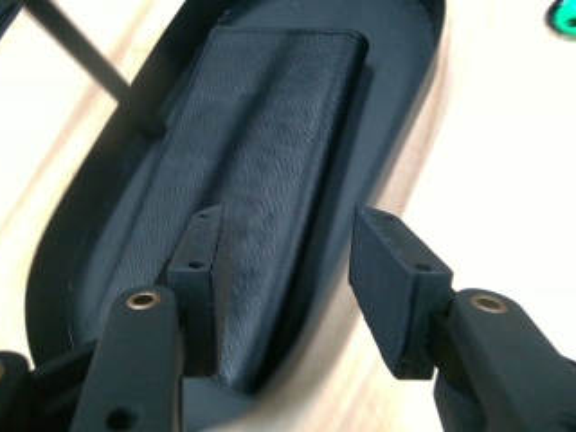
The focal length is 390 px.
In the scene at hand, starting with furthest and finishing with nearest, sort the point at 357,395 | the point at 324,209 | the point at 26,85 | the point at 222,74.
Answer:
the point at 26,85 → the point at 222,74 → the point at 324,209 → the point at 357,395

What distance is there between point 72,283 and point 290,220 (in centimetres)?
13.8

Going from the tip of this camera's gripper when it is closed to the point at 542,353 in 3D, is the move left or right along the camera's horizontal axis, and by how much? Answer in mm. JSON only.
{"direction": "right", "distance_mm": 35}

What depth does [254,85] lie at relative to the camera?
21.6 centimetres

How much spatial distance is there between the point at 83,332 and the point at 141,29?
224mm

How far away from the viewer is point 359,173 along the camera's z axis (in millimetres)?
206

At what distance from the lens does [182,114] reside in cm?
22.3

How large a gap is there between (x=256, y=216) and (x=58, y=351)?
126 mm

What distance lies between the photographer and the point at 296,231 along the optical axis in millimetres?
184

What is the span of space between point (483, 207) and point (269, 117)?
112 millimetres

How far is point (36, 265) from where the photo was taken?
0.198 meters

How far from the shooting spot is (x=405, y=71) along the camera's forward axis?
220 millimetres

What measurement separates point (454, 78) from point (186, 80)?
0.527 ft

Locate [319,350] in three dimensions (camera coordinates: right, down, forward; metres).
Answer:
(0.014, 0.062, 0.182)

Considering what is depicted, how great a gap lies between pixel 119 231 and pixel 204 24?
146 mm

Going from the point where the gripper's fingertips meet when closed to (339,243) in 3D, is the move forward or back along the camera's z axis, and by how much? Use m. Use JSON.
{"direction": "forward", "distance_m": 0.081}

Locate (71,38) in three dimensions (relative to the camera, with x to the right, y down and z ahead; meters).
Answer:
(-0.100, -0.082, 0.172)

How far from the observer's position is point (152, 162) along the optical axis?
0.238 metres

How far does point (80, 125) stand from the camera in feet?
0.890

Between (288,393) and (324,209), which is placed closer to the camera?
(288,393)

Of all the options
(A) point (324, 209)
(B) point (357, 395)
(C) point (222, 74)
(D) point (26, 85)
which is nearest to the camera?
(B) point (357, 395)

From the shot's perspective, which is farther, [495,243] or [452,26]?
[452,26]

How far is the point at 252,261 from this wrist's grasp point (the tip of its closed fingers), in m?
0.071

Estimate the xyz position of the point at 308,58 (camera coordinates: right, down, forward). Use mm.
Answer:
(11, -85, 213)

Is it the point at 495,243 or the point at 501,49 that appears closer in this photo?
the point at 495,243

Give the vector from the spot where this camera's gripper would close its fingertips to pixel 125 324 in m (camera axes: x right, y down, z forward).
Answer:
(-0.028, 0.011, -0.049)

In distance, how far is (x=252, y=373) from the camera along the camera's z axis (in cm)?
16.6
